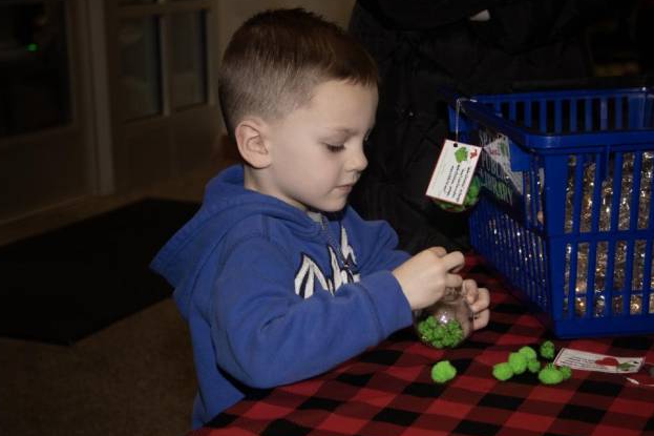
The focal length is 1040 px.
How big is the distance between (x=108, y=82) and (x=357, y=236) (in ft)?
10.9

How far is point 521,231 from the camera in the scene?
4.16 feet

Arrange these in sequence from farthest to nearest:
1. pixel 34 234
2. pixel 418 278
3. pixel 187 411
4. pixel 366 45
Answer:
pixel 34 234
pixel 187 411
pixel 366 45
pixel 418 278

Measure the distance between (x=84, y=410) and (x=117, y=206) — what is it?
76.8 inches

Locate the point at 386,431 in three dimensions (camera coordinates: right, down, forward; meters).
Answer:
(0.06, 0.20, 0.97)

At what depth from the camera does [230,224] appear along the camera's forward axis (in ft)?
3.82

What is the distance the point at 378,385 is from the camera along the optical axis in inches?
42.3

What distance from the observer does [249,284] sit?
106 cm

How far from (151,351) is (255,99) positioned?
1825mm

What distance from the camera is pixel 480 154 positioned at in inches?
50.7

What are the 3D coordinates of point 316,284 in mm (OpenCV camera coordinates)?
(-12, 76, 1208)

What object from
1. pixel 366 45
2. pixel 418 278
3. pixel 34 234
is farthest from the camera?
pixel 34 234

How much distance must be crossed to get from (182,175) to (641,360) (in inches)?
162

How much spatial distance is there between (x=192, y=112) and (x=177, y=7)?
527 millimetres

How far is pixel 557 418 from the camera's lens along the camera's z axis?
0.99 metres

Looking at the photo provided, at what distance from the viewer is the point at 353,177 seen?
1.20 meters

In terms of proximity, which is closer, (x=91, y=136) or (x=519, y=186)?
(x=519, y=186)

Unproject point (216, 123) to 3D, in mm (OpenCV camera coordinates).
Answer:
(-565, -484, 5355)

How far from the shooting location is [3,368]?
2.79 metres

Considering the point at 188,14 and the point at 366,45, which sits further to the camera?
the point at 188,14

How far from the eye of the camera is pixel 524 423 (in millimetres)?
978

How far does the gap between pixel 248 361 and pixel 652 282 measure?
19.8 inches

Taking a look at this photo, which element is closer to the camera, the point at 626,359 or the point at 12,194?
the point at 626,359
